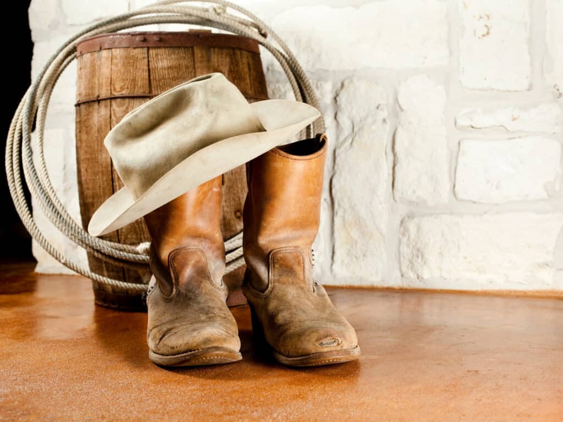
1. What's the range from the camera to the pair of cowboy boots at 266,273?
around 127.0 centimetres
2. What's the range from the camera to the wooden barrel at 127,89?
around 150.5 centimetres
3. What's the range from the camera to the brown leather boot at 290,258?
around 126.9 centimetres
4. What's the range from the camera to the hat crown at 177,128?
around 118.4 centimetres
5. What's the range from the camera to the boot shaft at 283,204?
around 125.8 centimetres
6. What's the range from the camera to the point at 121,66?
around 151.5 centimetres
